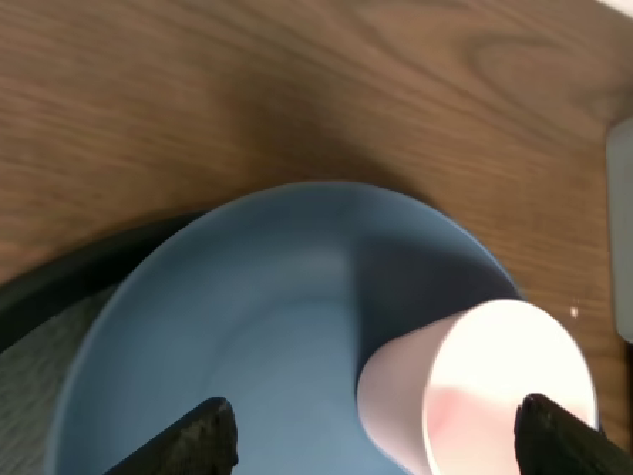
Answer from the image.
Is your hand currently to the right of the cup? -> no
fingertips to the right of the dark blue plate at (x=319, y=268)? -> yes
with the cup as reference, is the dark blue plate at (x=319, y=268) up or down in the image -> up
